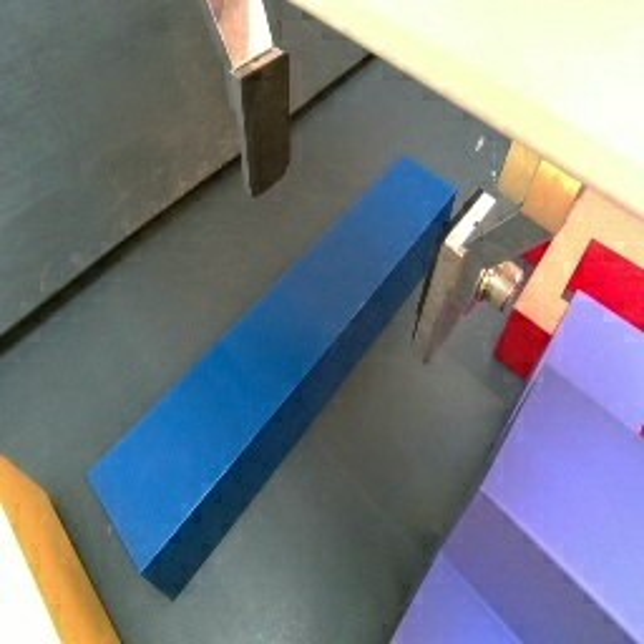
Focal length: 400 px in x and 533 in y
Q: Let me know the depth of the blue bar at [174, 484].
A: Roughly 14.0 centimeters.
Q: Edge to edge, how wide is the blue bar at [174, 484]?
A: Roughly 4.9 centimeters.
